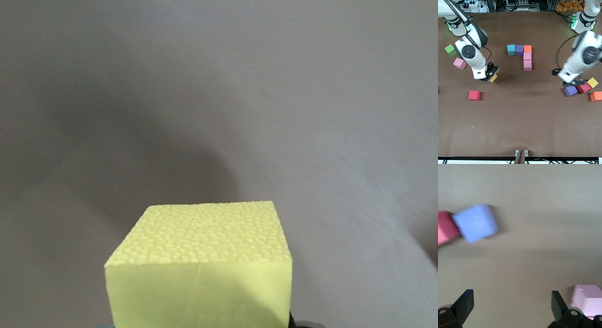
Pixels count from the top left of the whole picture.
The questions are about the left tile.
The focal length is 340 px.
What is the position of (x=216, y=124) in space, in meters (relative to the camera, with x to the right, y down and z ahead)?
(-0.002, -0.026, 0.228)

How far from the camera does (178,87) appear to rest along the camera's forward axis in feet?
0.751

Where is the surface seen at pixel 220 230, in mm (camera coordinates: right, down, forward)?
(1, 25, 124)

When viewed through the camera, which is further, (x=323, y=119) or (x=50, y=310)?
(x=50, y=310)

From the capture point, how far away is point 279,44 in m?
0.219

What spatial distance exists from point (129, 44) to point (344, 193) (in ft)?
0.575

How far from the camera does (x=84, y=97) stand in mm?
238

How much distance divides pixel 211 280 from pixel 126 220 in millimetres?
153

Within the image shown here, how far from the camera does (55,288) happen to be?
0.252 m

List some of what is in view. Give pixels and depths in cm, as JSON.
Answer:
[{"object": "yellow block", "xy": [201, 295], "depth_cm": 10.3}]

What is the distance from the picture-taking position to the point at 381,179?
21.7 centimetres

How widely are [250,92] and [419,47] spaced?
4.29 inches

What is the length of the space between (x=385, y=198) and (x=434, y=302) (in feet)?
0.264

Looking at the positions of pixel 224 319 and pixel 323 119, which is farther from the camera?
pixel 323 119

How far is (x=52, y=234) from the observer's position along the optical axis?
0.249 metres

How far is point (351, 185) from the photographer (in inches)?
8.65

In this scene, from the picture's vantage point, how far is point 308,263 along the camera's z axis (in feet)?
0.745

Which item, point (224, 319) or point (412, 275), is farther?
point (412, 275)
